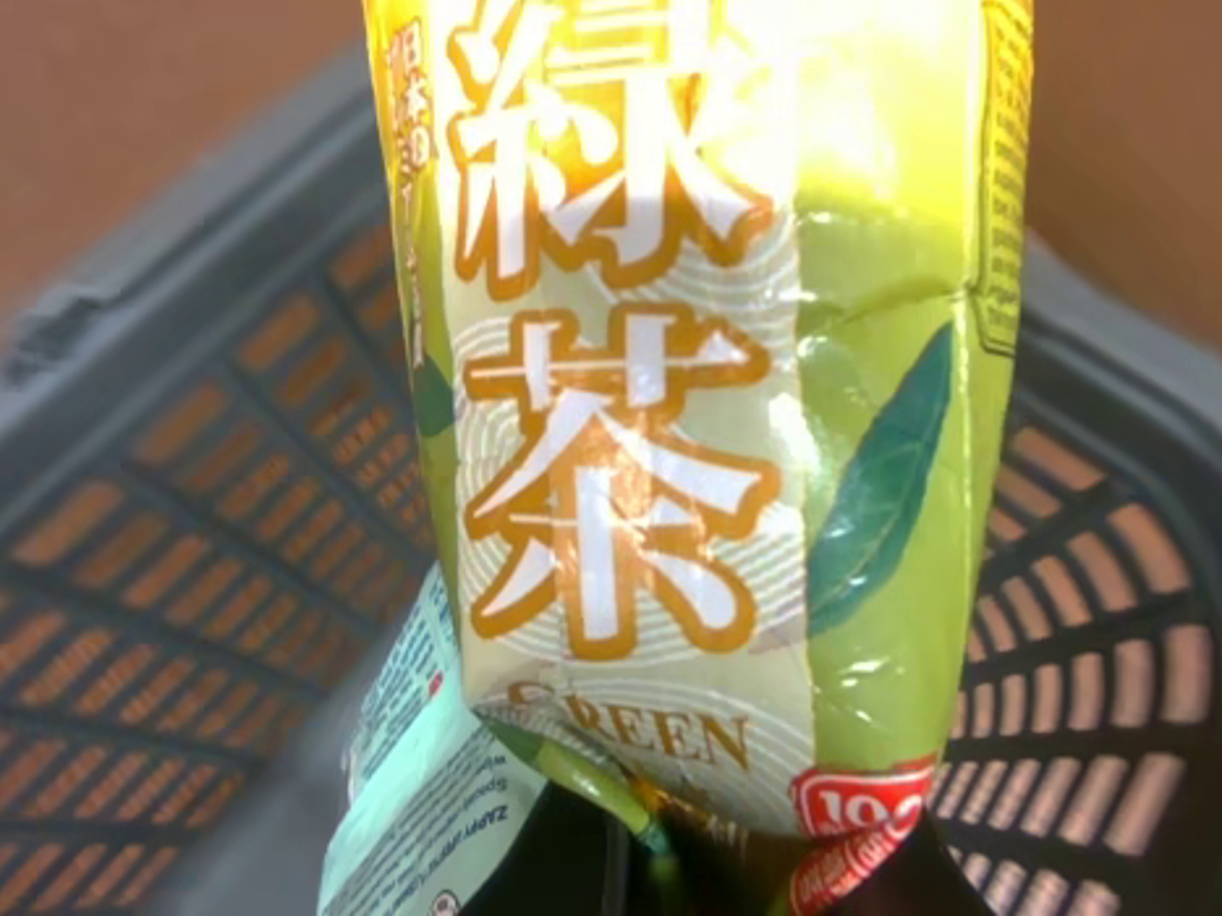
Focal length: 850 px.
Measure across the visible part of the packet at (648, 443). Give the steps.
Real size ≈ 4.9 cm
Edge pixels: (422, 443), (998, 443)
Apparent size = 998 - 422 = 576 px
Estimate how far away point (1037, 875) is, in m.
0.231
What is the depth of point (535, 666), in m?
0.071
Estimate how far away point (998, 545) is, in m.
0.291
